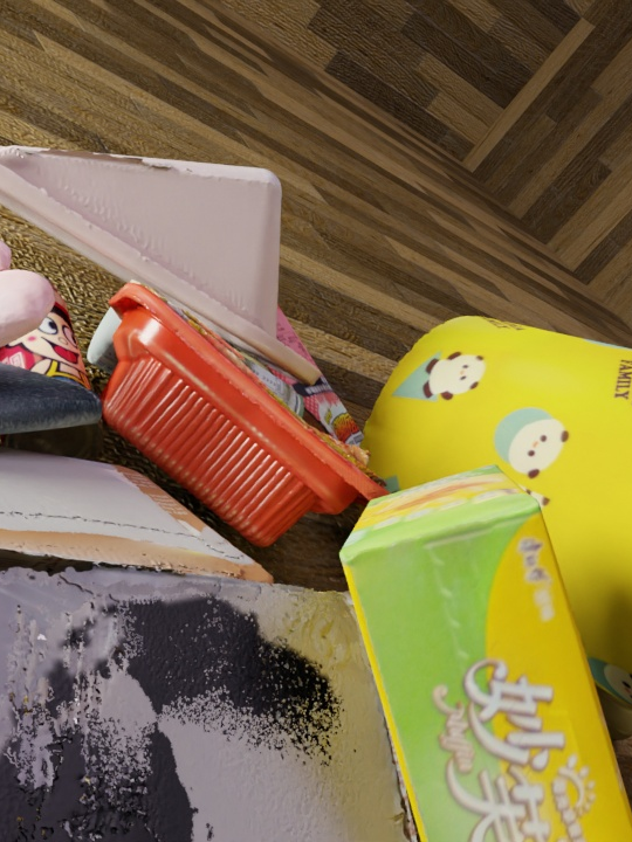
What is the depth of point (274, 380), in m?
0.70
